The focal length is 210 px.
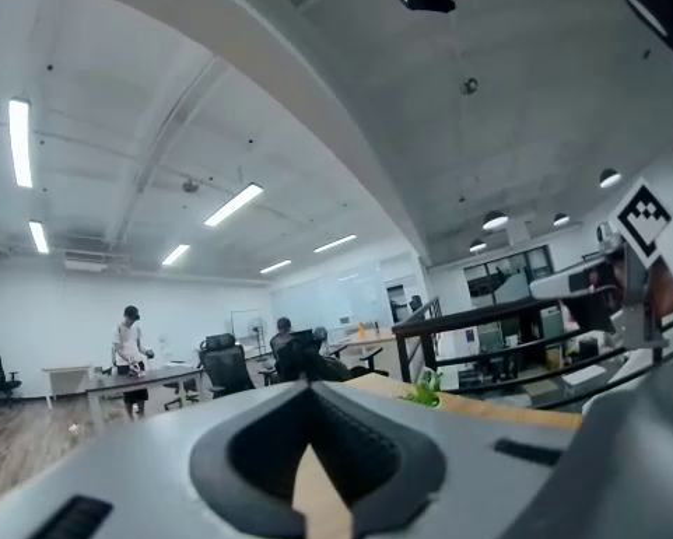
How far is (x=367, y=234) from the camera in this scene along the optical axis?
21.064ft

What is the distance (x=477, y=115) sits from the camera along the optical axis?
8.969 feet

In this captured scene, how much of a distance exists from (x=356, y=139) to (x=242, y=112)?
1814 mm

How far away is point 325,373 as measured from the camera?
169.6 cm

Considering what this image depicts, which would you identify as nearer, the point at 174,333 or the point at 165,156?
the point at 165,156

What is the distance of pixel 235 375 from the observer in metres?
1.88

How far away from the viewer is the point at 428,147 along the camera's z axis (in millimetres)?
3471

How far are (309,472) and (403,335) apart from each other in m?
0.88

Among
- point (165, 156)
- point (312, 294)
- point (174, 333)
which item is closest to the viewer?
point (165, 156)

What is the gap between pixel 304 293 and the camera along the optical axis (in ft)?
20.73

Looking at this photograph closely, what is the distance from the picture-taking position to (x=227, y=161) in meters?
2.76

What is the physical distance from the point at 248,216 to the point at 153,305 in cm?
329.9

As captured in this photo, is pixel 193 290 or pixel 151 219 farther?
pixel 193 290

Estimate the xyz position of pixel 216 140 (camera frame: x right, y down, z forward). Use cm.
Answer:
(-157.0, -176.4, 232.7)

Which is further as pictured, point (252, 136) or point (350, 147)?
point (252, 136)

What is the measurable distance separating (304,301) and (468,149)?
18.348ft

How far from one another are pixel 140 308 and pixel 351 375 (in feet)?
16.89

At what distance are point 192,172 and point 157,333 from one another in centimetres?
395.4

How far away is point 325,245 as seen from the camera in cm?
586.7

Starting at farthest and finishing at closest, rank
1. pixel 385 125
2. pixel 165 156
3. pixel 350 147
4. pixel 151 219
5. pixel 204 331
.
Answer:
pixel 204 331
pixel 151 219
pixel 385 125
pixel 165 156
pixel 350 147

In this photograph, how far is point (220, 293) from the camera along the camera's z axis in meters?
5.54

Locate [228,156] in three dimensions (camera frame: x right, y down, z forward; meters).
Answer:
(-1.545, -1.697, 2.664)

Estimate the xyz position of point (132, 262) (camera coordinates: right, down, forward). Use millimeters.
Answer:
(-4754, -215, 3649)
